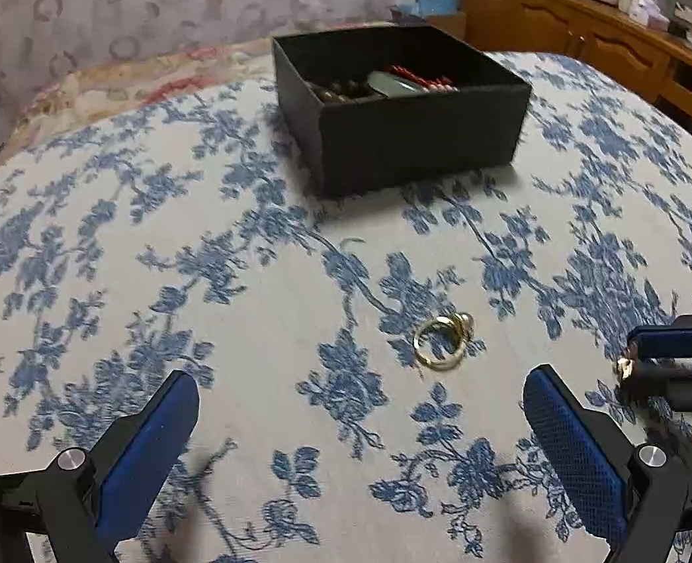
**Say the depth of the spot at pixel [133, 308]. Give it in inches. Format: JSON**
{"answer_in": 6.7}

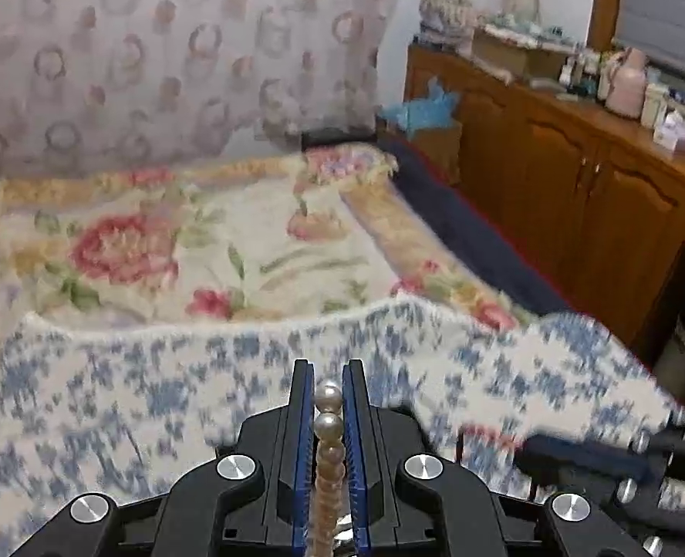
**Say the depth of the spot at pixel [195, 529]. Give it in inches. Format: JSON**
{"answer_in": 2.6}

